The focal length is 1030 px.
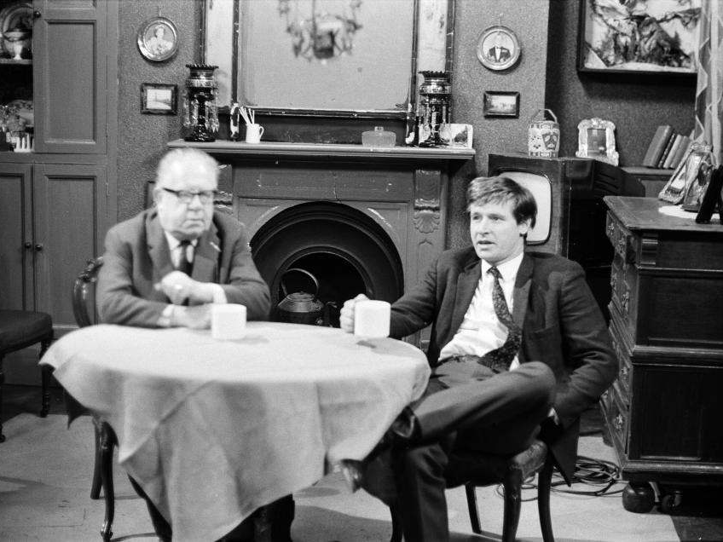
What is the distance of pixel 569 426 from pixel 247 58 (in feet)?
10.0

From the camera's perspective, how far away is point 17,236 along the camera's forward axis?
18.1 feet

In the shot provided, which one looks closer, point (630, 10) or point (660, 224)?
point (660, 224)

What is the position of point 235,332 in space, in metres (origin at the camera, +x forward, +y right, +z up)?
(2.79, -0.34, -0.17)

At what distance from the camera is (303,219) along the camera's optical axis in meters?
5.54

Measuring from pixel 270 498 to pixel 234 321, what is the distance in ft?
1.57

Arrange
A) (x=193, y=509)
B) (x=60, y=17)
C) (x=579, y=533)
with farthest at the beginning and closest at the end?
(x=60, y=17) → (x=579, y=533) → (x=193, y=509)

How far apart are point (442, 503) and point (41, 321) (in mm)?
2731

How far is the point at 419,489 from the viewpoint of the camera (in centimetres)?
282

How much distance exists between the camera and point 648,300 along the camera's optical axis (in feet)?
12.3

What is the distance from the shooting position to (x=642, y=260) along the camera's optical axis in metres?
3.74

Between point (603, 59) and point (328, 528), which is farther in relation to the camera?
point (603, 59)

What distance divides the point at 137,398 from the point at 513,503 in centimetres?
116

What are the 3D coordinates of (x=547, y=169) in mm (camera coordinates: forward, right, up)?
(5021, 911, 498)

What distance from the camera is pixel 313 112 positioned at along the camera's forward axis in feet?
18.0

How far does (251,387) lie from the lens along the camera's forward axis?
8.21 feet

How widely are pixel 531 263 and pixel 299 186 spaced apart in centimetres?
235

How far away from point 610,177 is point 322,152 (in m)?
1.46

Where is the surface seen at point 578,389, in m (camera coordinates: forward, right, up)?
(3.12, 0.66, -0.36)

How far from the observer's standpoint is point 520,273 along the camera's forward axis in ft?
10.7

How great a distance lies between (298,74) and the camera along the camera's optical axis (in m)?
5.49

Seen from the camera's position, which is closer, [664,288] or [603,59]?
[664,288]

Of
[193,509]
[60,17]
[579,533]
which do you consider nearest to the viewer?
[193,509]
